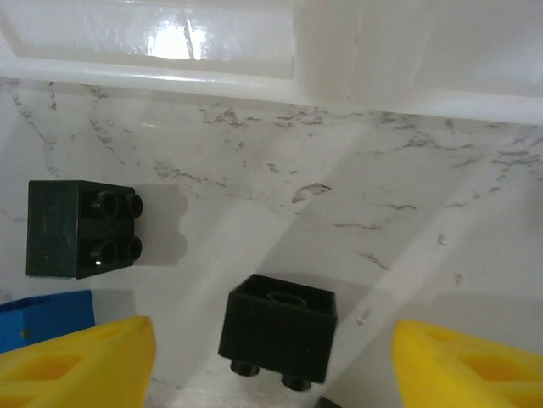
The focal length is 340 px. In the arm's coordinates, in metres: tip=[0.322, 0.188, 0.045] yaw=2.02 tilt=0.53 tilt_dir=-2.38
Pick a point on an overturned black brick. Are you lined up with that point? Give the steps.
Overturned black brick: at (278, 328)
Where the gripper would land: (273, 335)
Error right in the image ~ 0.001 m
Error up in the image ~ 0.003 m
Image right, in the arm's axes = (cos(yaw), sin(yaw)) = (cos(2.02), sin(2.02)) = (-0.434, 0.901)
Image up, in the arm's axes = (-sin(yaw), cos(yaw)) = (-0.901, -0.434)
Move = error right * image right + error up * image up = 0.001 * (-0.434, 0.901) + 0.003 * (-0.901, -0.434) = (-0.003, 0.000) m
Target = tip + move = (0.322, 0.188) + (-0.003, 0.000) = (0.319, 0.188) m
Length of the move = sqrt((-0.003)**2 + 0.000**2) = 0.003 m
Lined up (within 0.02 m)? 0.003 < 0.02, so yes
